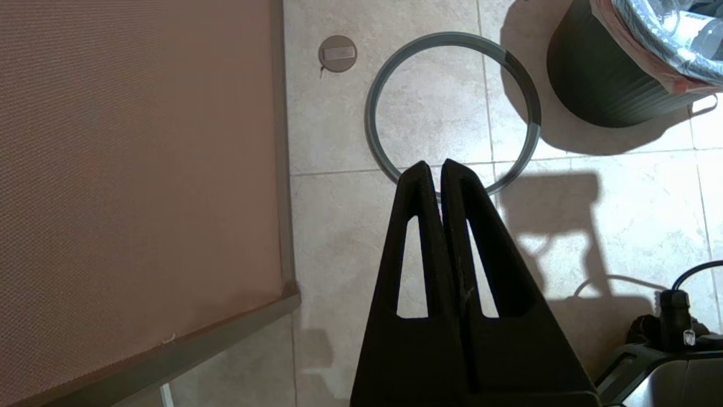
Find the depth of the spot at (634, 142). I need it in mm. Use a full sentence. The spot at (634, 142) appears at a camera distance of 671 mm.
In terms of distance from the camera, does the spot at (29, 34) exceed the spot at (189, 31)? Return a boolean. False
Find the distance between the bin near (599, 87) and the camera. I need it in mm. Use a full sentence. The z-distance from the camera to the bin near (599, 87) is 579 mm.
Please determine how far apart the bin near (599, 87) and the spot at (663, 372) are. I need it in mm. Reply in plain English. Straight-line distance, the bin near (599, 87) to the spot at (663, 372): 350 mm.
